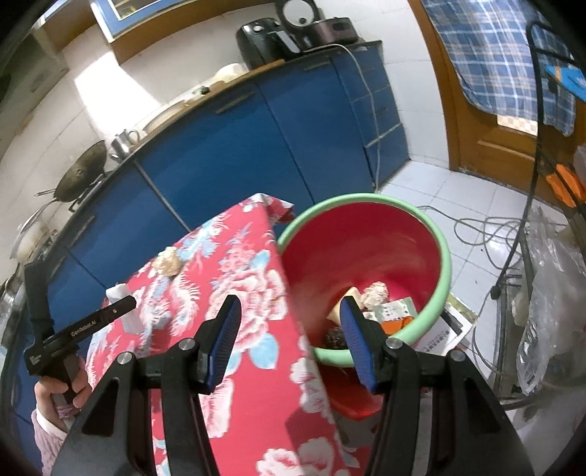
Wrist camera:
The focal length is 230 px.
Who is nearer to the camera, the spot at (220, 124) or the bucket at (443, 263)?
The bucket at (443, 263) is closer to the camera.
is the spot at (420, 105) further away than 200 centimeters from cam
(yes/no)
no
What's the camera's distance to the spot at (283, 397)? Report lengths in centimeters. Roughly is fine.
Roughly 16 centimeters from the viewpoint.
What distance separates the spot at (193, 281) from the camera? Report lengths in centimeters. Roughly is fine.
The camera is 33 centimeters from the spot at (193, 281).
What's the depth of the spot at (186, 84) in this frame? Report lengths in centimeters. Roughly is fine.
It's roughly 86 centimeters from the lens.
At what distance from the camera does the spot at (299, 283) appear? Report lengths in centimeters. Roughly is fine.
Somewhere near 38 centimeters.
